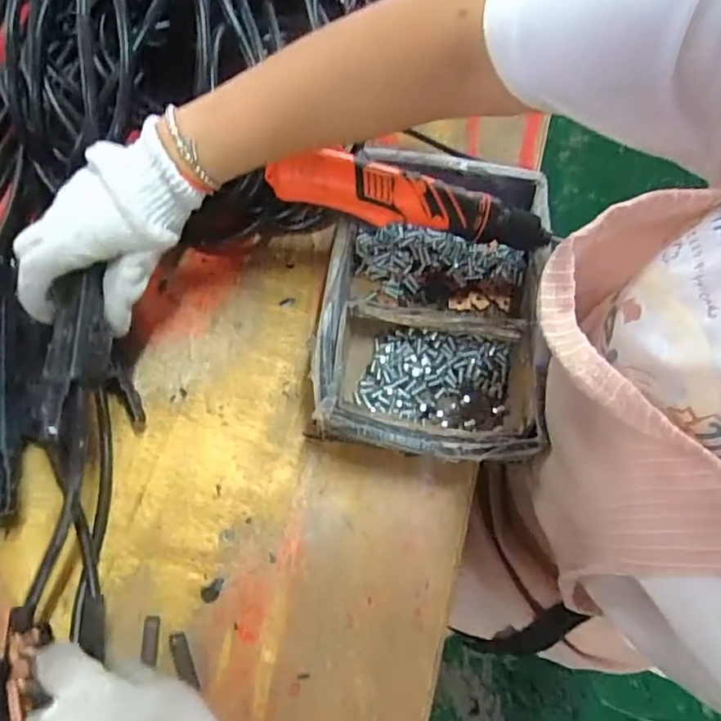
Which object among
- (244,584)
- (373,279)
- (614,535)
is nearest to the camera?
(614,535)

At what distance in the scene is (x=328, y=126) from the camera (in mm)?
370

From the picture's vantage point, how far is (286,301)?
19.85 inches

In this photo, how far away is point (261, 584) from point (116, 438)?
16.3cm

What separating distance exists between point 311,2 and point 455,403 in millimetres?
407

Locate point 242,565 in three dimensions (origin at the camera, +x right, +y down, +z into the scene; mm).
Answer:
(-87, 151, 418)

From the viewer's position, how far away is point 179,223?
1.336 feet

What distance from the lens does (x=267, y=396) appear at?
46.9 centimetres

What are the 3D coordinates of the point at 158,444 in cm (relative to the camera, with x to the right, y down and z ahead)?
(-16.0, 6.6, 44.7)

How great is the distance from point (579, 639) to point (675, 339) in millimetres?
321

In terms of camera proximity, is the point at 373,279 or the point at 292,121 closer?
the point at 292,121

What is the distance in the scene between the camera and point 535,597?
0.485 metres

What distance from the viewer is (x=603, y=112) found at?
0.298m

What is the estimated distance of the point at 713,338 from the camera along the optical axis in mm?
252

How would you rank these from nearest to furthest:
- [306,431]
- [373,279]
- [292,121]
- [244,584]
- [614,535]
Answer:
[614,535]
[292,121]
[244,584]
[306,431]
[373,279]

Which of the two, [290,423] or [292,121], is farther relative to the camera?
[290,423]

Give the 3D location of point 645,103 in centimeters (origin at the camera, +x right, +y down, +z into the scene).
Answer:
(14.2, -12.8, 28.2)

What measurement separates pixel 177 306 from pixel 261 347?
0.082 metres

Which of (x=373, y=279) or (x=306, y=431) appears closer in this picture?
(x=306, y=431)

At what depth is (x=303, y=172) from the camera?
43.5 centimetres

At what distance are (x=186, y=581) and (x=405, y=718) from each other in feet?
0.590

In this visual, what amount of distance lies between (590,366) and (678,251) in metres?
0.069

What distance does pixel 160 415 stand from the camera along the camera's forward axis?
456 mm
